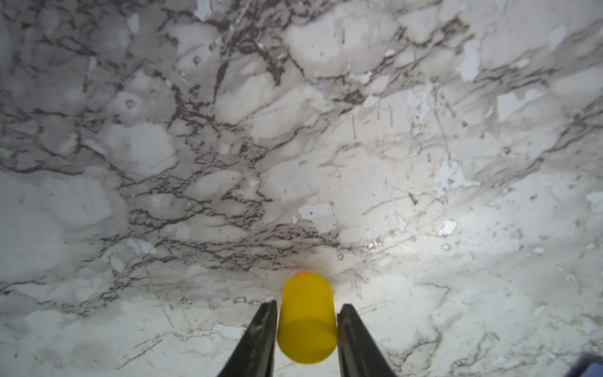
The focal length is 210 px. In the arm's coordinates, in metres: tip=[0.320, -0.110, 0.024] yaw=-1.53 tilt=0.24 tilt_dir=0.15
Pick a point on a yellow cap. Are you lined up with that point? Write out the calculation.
Yellow cap: at (306, 330)
Where the gripper would land: (304, 311)
Error right in the image ≈ 0.001 m
Error up in the image ≈ 0.003 m
Image right, in the arm's axes = (cos(yaw), sin(yaw)) = (cos(-1.53), sin(-1.53)) = (0.041, -0.999)
Image up, in the arm's axes = (-sin(yaw), cos(yaw)) = (0.999, 0.041)
Move = error right · image right + error up · image up = 0.001 · (0.041, -0.999) + 0.003 · (0.999, 0.041) = (0.003, -0.001) m
New position = tip + move = (0.320, -0.110) + (0.003, -0.001) = (0.323, -0.111) m
Distance to move = √(0.003² + (-0.001)²) = 0.003 m
Lined up (within 0.02 m)? 0.003 < 0.02, so yes
